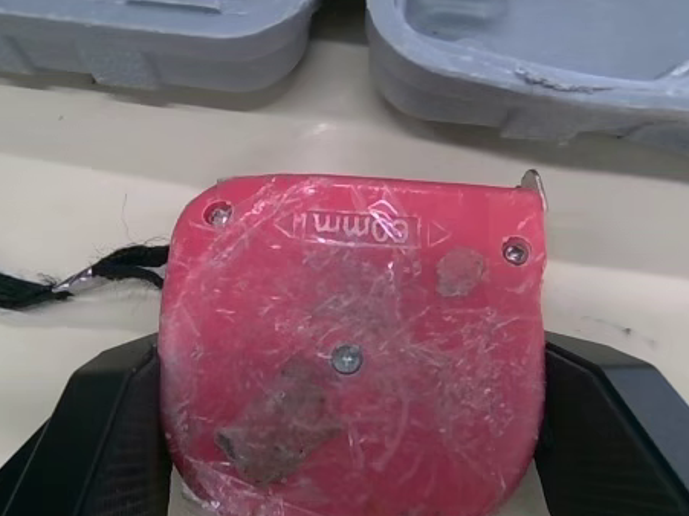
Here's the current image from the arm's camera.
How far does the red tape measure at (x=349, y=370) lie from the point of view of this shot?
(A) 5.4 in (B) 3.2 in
(B)
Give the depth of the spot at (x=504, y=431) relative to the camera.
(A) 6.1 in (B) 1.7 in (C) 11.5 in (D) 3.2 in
(D)
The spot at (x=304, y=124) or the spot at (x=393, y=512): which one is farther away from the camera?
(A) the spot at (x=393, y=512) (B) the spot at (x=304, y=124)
(B)
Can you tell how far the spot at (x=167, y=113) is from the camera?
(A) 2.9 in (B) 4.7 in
(B)
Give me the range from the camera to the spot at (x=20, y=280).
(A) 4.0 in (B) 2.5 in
(A)
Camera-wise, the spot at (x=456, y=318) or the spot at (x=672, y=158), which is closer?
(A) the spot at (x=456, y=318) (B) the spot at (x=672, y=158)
(A)
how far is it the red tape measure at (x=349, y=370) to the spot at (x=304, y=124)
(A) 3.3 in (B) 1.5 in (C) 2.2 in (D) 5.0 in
(C)
